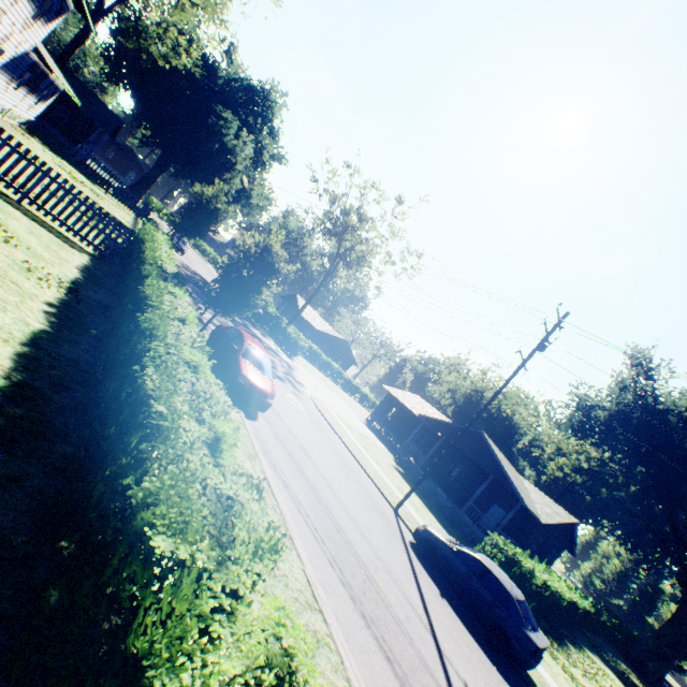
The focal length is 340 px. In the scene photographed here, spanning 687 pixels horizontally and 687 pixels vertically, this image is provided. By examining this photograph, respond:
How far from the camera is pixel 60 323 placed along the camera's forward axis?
7.17 meters

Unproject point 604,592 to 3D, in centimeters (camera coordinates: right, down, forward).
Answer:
(5717, 5435, 7512)

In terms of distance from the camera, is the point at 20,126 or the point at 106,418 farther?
the point at 20,126

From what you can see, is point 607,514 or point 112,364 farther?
point 607,514

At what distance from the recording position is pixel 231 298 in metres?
13.1

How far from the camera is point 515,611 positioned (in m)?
10.4

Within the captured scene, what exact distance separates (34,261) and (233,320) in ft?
59.4

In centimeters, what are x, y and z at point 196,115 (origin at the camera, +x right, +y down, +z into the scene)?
(-1845, -2872, 4325)

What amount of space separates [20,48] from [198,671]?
29.7 m

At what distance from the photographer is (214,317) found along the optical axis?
1390cm

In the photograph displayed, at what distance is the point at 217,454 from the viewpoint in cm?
389

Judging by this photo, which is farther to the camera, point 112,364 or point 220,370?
point 220,370

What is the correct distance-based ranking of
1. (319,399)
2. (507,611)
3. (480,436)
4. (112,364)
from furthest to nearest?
1. (480,436)
2. (319,399)
3. (507,611)
4. (112,364)

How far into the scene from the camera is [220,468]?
3.96 metres

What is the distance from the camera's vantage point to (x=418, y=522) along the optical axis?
53.9 ft

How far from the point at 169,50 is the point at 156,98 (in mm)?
6190

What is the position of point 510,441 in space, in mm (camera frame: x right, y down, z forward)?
(28260, 16629, 58156)

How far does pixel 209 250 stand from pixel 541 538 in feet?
226

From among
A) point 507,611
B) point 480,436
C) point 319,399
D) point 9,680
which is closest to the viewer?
point 9,680

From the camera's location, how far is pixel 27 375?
5215 millimetres

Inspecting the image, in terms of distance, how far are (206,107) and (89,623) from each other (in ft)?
193

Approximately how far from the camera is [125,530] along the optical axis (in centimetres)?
260

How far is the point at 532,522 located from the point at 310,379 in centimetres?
2161
